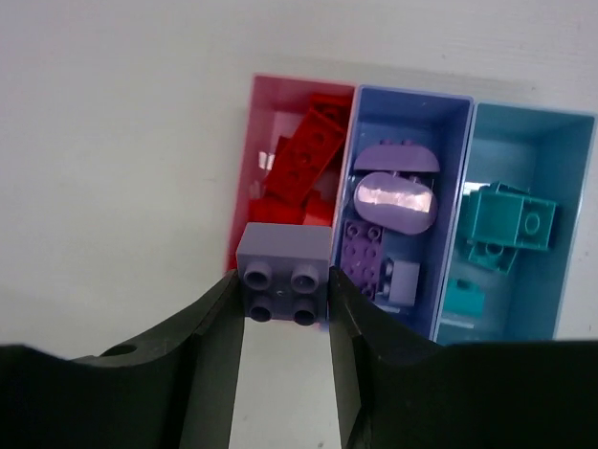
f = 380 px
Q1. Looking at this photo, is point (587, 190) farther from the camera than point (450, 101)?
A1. Yep.

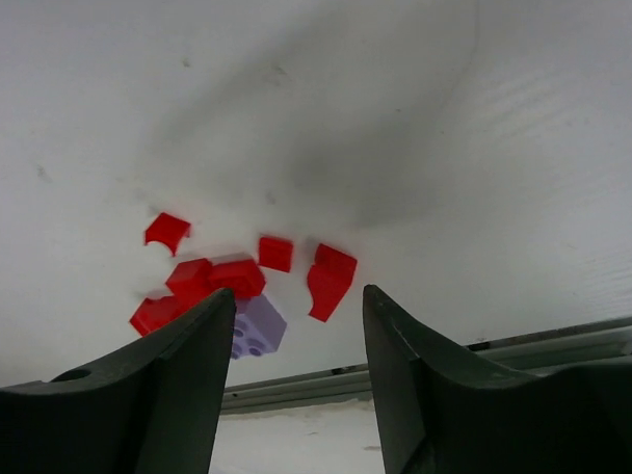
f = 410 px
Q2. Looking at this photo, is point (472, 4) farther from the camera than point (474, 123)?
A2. Nope.

